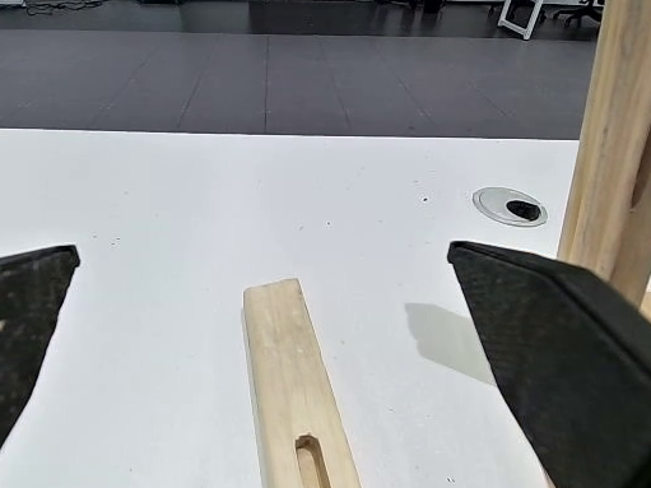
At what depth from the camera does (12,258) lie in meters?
0.072

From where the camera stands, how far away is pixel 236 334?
23.6 centimetres

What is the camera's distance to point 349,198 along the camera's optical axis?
37.9cm

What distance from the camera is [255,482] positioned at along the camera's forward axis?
172 mm

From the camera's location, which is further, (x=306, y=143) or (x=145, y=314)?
(x=306, y=143)

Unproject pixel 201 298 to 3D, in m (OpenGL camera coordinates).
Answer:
(-0.086, -0.038, -0.260)

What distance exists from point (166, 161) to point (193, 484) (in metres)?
0.327

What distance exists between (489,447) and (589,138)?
15.0 centimetres

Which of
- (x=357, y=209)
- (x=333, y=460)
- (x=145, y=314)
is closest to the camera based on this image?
(x=333, y=460)

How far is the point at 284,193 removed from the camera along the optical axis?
37.6 cm

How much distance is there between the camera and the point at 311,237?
1.074 feet

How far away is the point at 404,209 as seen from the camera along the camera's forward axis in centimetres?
37.3

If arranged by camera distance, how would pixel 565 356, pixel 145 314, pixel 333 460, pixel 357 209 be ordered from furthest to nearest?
1. pixel 357 209
2. pixel 145 314
3. pixel 333 460
4. pixel 565 356

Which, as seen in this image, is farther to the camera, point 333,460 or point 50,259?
point 333,460

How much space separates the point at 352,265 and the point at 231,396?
0.455 feet

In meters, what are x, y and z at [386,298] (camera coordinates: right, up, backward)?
(0.042, -0.039, -0.276)

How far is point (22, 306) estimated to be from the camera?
0.071 meters

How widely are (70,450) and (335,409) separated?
129 millimetres

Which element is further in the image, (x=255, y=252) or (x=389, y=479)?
(x=255, y=252)

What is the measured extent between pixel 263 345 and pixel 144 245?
0.152 meters

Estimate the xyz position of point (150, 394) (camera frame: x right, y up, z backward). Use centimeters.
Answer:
(-9.4, -8.2, -20.1)

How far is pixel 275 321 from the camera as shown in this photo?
0.747ft

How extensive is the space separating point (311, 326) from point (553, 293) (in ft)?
0.558
